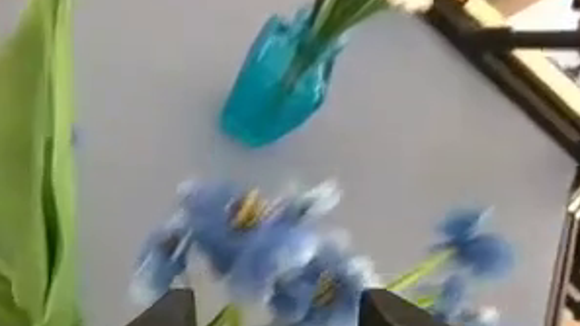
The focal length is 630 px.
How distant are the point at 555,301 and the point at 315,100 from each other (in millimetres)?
382

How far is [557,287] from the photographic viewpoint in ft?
2.373

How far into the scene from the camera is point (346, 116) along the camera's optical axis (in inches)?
26.77

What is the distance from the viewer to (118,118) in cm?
50.4

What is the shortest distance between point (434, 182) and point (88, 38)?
389mm

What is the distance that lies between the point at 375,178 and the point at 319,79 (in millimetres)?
167

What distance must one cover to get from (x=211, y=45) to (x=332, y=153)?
15.8cm

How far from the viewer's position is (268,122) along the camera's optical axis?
541 mm

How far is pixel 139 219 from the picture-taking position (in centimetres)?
46.3

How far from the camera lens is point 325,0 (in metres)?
0.476

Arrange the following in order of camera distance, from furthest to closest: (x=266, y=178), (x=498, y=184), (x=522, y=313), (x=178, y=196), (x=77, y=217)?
(x=498, y=184), (x=522, y=313), (x=266, y=178), (x=178, y=196), (x=77, y=217)

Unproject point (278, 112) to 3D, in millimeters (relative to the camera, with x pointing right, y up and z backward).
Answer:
(-11, 41, -532)

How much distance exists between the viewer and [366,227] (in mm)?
601

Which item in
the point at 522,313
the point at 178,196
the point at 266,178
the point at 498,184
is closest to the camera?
the point at 178,196

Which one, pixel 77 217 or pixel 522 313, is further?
pixel 522 313

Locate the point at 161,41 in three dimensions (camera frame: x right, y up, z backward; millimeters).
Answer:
(-120, 111, -581)

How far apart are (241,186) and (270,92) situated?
0.273ft

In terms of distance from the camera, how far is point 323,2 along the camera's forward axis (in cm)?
47.9

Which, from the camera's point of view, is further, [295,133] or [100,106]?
[295,133]

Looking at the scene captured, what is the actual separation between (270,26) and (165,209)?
0.573ft

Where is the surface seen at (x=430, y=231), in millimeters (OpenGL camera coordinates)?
(140, -70, -654)

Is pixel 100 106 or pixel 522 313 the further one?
pixel 522 313

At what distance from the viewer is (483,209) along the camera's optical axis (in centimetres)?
72.6
